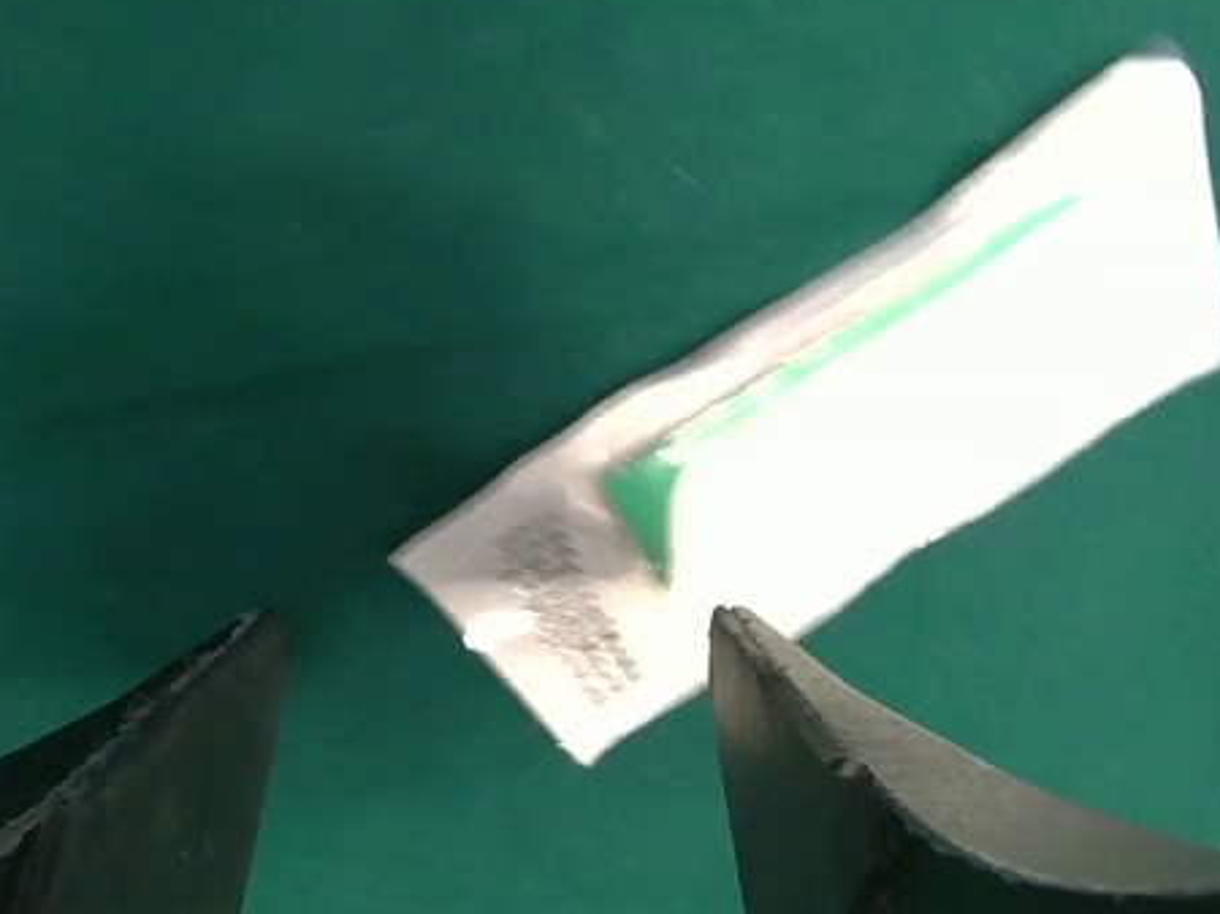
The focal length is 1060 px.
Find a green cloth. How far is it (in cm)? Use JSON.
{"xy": [188, 169], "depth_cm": 12.0}
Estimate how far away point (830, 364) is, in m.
0.157
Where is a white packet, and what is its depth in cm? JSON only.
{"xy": [893, 400], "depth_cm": 16.3}
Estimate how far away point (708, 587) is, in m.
0.169
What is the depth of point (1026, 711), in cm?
20.6
